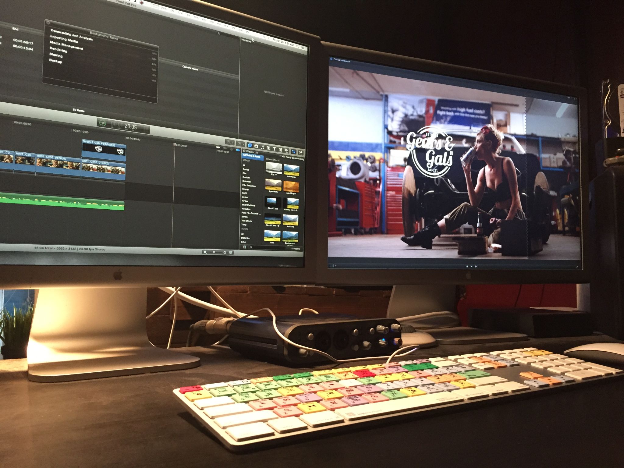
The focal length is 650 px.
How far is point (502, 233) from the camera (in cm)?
106.3
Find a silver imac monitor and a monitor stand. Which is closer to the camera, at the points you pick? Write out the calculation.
Silver imac monitor: pixel (450, 176), depth ~ 102.7 cm
Monitor stand: pixel (94, 336), depth ~ 79.8 cm
Compare the depths: 79.8 < 102.7
Answer: monitor stand
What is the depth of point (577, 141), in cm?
114.2
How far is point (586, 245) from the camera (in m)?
1.113
